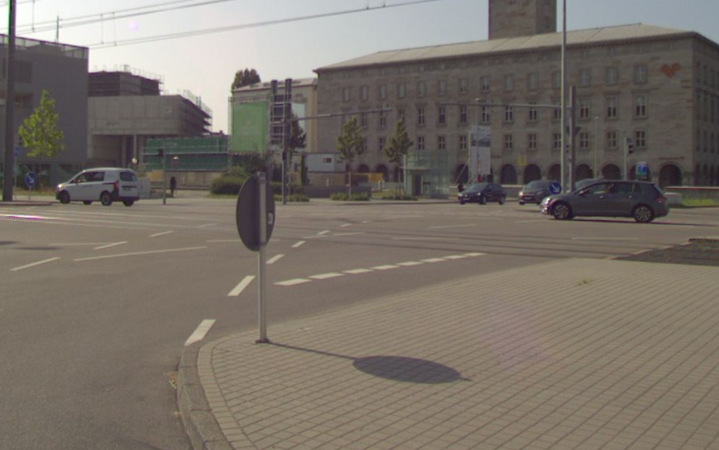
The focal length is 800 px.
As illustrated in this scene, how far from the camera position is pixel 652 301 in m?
8.55

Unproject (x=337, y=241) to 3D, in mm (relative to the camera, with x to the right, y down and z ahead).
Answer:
(-510, 330, 17518)

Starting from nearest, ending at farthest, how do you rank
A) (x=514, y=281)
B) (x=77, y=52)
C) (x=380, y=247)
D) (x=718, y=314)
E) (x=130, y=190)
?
1. (x=718, y=314)
2. (x=514, y=281)
3. (x=380, y=247)
4. (x=130, y=190)
5. (x=77, y=52)

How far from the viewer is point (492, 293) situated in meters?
9.20

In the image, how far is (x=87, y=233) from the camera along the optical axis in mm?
18205

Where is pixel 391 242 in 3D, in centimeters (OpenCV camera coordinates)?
(64, 35, 1760)

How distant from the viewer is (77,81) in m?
72.3

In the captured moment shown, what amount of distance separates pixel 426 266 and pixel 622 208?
17.8 meters

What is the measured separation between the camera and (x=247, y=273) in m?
11.3

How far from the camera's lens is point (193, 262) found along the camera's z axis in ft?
41.6

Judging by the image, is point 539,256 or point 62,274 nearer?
point 62,274

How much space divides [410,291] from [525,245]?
318 inches

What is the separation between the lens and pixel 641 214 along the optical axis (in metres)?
28.6

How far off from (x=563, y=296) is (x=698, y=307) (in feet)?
4.45

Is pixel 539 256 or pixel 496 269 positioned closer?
pixel 496 269

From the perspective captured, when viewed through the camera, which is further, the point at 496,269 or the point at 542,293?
the point at 496,269

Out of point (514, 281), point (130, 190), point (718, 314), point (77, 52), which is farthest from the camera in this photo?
point (77, 52)

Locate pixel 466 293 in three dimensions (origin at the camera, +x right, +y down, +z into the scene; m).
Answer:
(1.15, 0.72, 9.16)

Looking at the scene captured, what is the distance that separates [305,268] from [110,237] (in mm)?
6883

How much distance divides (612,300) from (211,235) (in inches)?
445

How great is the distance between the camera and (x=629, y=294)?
8972mm

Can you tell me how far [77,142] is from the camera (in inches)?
2861

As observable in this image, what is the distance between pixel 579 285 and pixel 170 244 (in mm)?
8681
